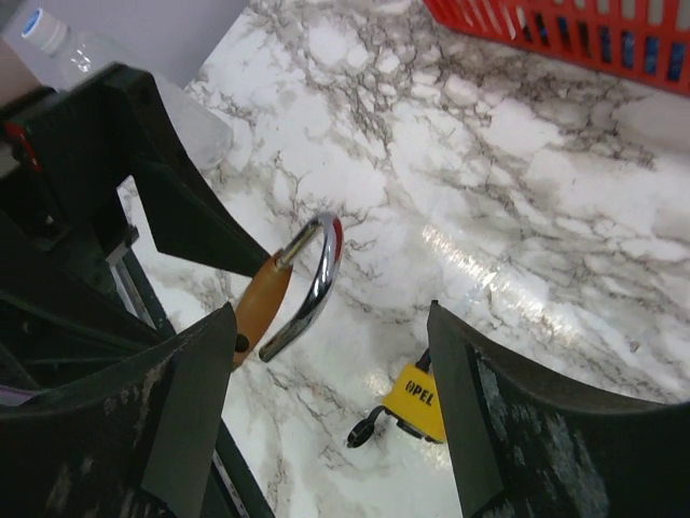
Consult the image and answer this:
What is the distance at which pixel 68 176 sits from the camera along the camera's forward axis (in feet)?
0.56

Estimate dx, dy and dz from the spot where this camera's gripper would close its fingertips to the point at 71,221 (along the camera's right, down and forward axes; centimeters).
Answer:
(-11.2, -3.7, 3.1)

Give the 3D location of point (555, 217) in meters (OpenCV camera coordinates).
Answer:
(0.147, -0.031, 0.298)

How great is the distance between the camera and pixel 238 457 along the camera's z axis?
37.2cm

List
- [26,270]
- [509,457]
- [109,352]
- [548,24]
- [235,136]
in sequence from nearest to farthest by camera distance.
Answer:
[509,457] → [26,270] → [109,352] → [548,24] → [235,136]

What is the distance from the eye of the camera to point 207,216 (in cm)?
21.2

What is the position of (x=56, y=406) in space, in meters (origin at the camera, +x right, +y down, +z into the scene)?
(-0.047, 0.023, 0.067)

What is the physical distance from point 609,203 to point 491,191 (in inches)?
3.18

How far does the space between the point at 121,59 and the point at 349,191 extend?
0.25 meters

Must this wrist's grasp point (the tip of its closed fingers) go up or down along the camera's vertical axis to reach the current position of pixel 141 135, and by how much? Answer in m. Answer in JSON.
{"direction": "up", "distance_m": 0.076}

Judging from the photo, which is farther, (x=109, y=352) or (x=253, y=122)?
(x=253, y=122)

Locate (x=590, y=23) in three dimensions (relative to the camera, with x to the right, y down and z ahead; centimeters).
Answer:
(15.3, -15.0, 26.4)

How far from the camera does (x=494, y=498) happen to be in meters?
0.08

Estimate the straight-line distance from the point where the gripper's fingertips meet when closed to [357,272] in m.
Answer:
0.22

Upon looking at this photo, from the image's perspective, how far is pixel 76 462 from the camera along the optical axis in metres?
0.06

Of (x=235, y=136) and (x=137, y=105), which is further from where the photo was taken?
(x=235, y=136)

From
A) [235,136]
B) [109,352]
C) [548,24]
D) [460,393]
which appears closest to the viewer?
[460,393]

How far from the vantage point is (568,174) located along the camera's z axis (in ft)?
0.99

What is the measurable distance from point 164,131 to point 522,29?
27.3cm

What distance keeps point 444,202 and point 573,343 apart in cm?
14.2

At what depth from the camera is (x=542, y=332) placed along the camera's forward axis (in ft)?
0.92

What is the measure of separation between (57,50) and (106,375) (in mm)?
399

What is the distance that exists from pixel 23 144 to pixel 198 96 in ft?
1.54

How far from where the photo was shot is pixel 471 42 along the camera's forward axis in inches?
14.92

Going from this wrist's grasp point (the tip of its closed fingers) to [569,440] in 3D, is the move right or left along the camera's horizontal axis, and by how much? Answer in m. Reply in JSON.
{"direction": "right", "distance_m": 0.035}

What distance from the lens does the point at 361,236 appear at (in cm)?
37.5

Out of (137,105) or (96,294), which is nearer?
(96,294)
